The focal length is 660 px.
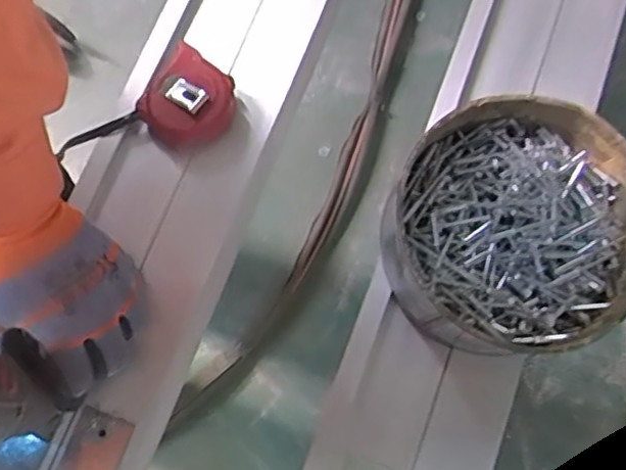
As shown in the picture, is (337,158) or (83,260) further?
(337,158)

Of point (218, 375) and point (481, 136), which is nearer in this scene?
point (481, 136)

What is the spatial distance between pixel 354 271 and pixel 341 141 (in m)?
0.244

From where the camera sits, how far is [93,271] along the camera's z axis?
433 millimetres

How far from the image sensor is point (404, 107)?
1.144 meters

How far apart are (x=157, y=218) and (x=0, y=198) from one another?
14.0cm

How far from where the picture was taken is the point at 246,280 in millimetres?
1084

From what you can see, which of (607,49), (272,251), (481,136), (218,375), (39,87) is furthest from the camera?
(272,251)

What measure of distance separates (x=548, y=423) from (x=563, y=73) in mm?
612

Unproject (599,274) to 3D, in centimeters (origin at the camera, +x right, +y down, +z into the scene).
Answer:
(19.8, 2.7, 45.7)

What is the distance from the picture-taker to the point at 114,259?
448 millimetres

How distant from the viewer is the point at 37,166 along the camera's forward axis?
40.2 centimetres

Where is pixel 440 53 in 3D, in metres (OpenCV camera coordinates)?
(0.217, -0.309, 1.122)

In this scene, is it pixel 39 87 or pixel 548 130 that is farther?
pixel 548 130

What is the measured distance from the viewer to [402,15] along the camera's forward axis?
46.49 inches

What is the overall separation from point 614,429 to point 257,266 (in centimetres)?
64.0

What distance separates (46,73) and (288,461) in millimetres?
801

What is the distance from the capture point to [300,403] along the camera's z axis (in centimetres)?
104.7

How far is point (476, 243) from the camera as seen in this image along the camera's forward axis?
44.4cm

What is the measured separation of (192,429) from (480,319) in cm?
70.9

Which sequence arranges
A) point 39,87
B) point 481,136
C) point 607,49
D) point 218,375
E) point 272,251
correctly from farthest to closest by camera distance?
point 272,251 > point 218,375 > point 607,49 > point 481,136 > point 39,87

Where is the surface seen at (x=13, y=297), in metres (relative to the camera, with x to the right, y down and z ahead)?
(-0.189, 0.040, 0.409)

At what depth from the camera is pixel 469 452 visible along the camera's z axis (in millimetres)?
453
